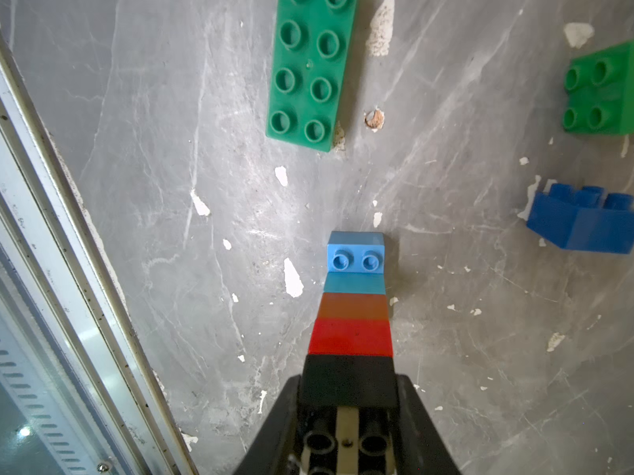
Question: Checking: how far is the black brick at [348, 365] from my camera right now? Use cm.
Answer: 8.9

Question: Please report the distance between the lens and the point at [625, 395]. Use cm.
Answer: 16.4

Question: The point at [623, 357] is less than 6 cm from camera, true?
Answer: No.

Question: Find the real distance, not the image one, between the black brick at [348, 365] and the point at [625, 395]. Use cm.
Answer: 22.5

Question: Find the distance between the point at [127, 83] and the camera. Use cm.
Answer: 14.6

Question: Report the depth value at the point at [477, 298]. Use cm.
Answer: 15.6

